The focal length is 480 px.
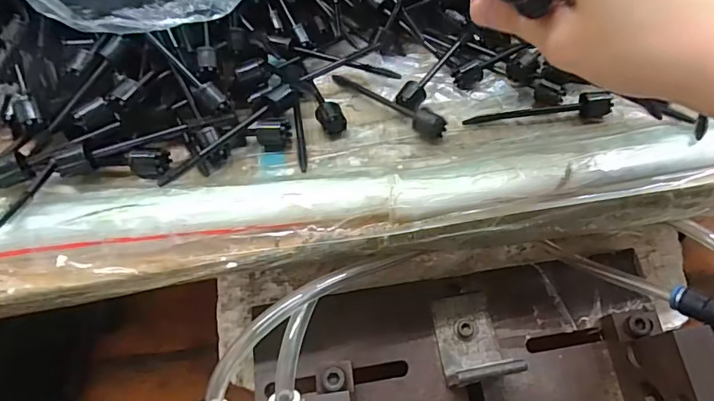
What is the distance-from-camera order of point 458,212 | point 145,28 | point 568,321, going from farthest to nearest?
1. point 568,321
2. point 145,28
3. point 458,212

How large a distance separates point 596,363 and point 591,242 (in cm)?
8.4

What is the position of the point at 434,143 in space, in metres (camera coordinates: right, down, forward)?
(0.046, -0.033, 0.274)

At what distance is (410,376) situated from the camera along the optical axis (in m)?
0.28

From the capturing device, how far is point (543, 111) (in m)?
0.29

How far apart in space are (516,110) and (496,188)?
0.08 m

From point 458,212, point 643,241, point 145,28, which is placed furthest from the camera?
point 643,241

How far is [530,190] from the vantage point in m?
0.23

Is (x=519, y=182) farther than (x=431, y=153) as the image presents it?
No

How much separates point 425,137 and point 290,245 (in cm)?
10.2

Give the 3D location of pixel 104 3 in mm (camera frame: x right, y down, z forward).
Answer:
(-121, -96, 250)

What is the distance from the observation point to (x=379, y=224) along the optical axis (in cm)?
23.4

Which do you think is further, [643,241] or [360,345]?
[643,241]

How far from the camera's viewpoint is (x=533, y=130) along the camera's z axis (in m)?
0.27

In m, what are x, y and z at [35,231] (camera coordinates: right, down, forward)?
(-0.144, 0.014, 0.236)

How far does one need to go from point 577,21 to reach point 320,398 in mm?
186

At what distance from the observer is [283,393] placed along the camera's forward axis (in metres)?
0.22

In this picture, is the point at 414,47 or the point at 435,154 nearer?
the point at 435,154

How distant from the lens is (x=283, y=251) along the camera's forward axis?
0.23 meters

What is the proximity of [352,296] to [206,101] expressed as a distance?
0.14 m

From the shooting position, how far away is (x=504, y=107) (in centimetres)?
29.0

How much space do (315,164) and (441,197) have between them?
7.4 centimetres

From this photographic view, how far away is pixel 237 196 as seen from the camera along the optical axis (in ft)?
0.77
